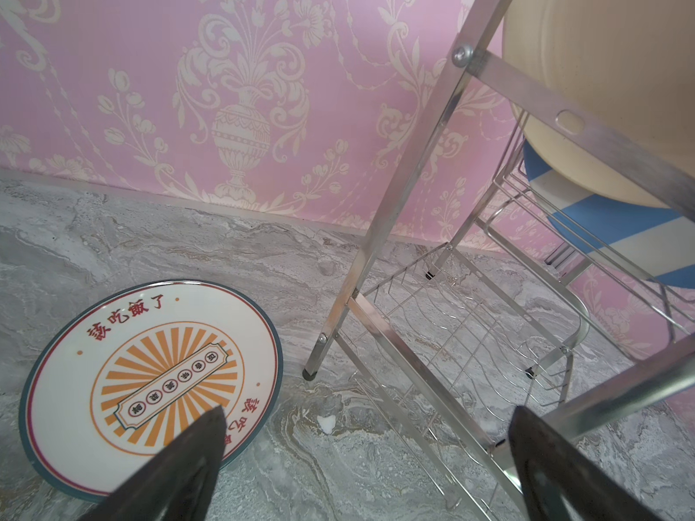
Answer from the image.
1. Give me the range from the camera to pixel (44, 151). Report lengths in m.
0.425
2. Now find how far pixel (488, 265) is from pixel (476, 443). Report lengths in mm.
551
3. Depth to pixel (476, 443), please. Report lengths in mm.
199
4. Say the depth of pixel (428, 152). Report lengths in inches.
6.9
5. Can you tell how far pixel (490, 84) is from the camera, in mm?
142
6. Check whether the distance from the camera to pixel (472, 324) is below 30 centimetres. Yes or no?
No.
